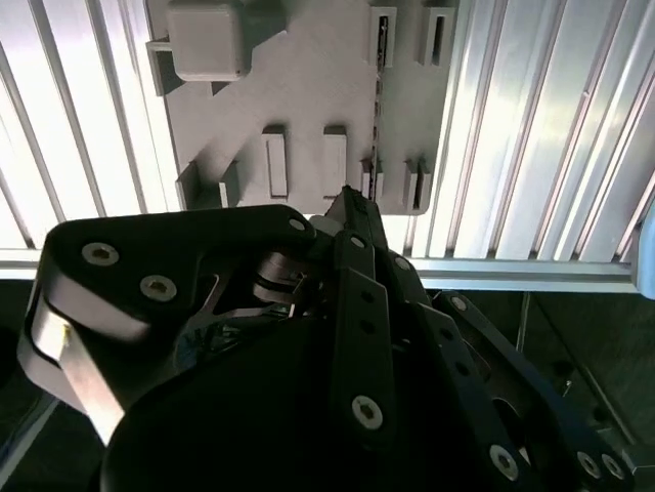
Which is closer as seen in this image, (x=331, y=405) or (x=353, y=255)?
(x=331, y=405)

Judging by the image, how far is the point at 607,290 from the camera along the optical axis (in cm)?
39.5

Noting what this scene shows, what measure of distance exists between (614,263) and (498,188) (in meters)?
0.149

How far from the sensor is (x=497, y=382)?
0.345 feet

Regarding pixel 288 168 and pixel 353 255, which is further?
pixel 288 168

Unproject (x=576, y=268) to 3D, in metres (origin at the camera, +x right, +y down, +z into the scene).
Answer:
(0.239, 0.024, 0.383)

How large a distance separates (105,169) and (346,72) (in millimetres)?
217

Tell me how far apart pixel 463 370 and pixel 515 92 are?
10.89 inches

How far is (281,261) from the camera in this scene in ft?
0.367

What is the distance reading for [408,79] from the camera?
0.292m

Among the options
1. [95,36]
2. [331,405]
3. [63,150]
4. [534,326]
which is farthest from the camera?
[534,326]

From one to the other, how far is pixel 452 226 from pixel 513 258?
0.228 feet

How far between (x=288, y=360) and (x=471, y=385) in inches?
1.49

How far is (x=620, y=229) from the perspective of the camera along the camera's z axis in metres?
0.359

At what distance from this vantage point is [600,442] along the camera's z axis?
9.0 centimetres

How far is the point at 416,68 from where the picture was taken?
28.8 cm

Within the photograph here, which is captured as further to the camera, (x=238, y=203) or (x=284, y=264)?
(x=238, y=203)

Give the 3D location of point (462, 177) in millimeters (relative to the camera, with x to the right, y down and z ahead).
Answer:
(113, -54, 338)

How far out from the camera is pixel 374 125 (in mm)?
307

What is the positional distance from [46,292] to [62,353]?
1.3cm

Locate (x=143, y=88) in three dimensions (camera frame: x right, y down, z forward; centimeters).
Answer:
(-13.9, -11.7, 30.6)

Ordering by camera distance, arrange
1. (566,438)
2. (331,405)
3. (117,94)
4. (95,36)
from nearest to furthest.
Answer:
1. (331,405)
2. (566,438)
3. (95,36)
4. (117,94)

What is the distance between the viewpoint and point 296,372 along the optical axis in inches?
3.01
